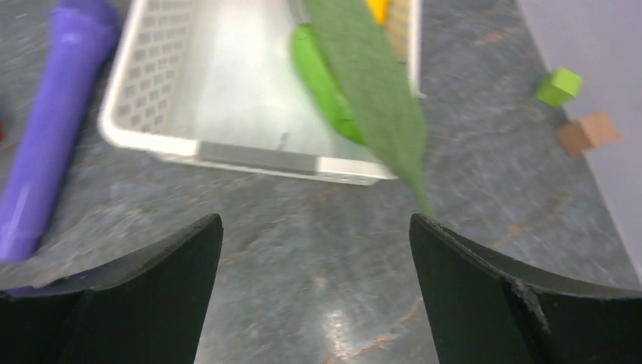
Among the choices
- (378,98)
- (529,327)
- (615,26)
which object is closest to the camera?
(529,327)

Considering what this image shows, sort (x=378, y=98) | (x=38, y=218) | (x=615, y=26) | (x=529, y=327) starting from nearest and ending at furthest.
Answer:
(x=529, y=327), (x=378, y=98), (x=38, y=218), (x=615, y=26)

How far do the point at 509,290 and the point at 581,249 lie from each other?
12.25 inches

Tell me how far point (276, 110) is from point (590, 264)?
1.070 feet

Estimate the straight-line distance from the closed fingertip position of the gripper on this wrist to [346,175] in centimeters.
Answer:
8.3

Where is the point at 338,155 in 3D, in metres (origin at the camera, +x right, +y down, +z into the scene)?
(0.018, -0.025, 0.303)

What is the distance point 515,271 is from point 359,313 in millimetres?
213

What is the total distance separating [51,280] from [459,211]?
353 millimetres

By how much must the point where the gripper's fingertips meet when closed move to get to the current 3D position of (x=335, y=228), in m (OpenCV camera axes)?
(0.016, 0.023, 0.140)

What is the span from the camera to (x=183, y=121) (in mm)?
299

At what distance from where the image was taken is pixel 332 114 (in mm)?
280

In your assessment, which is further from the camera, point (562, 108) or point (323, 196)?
point (562, 108)

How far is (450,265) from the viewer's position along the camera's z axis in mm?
103

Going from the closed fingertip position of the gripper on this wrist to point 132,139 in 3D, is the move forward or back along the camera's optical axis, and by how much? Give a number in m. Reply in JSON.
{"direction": "forward", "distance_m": 0.059}

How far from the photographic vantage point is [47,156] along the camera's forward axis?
0.847 ft

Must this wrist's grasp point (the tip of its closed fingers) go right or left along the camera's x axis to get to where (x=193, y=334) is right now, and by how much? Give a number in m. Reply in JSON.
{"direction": "left", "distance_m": 0.042}

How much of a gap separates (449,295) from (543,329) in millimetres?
44

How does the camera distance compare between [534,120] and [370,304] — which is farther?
[534,120]

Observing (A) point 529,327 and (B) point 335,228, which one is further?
(B) point 335,228

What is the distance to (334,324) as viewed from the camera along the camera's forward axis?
0.888 feet

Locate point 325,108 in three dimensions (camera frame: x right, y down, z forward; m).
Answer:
(0.005, -0.065, 0.284)

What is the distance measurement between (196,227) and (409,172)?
0.125 metres

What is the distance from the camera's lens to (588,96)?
33.3cm

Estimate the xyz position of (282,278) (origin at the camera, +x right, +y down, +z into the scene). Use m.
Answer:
(-0.031, 0.081, 0.276)

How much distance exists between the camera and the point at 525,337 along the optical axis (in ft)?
0.217

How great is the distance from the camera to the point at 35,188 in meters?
0.253

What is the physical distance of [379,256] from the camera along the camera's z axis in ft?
0.942
